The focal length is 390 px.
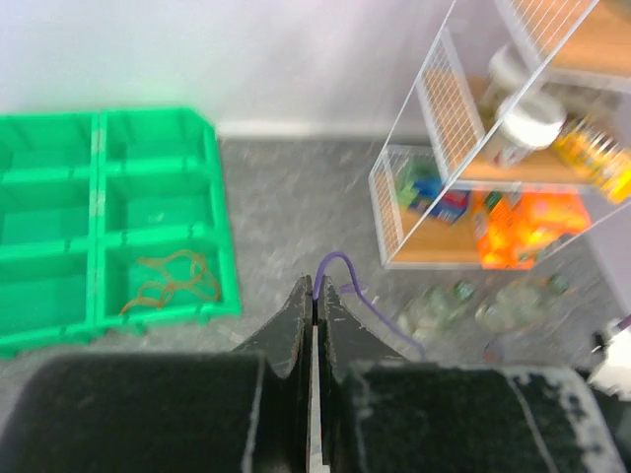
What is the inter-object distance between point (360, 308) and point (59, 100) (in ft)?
2.022

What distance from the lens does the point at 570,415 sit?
3.1 centimetres

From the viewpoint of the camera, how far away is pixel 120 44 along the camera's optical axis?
0.581m

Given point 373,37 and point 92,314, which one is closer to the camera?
point 92,314

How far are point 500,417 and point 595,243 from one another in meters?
0.973

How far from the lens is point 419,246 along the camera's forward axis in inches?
27.47

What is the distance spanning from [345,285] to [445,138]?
0.274 m

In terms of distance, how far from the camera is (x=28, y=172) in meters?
0.546

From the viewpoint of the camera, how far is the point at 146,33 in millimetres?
571

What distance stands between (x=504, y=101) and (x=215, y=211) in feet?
1.419

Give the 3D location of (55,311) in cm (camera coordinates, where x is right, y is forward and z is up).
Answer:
(-37.6, 54.1, -10.5)

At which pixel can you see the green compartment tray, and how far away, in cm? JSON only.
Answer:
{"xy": [222, 227], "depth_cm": 60.7}

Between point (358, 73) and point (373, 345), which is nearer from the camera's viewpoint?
point (373, 345)

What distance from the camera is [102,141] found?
592 millimetres

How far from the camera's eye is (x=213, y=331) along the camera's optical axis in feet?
1.878

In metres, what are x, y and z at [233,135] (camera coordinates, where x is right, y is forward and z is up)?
(-0.172, 0.750, 0.198)

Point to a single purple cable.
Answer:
(365,301)

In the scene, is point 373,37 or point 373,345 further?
point 373,37

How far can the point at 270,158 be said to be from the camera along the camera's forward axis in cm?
74.2
